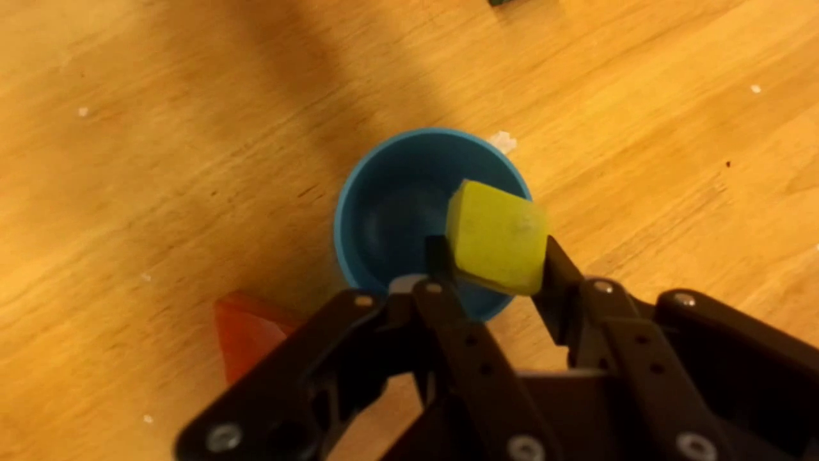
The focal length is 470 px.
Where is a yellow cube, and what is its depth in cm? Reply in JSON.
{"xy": [496, 221], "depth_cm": 15.3}
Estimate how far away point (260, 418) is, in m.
0.08
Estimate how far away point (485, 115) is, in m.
0.28
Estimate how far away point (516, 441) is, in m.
0.07
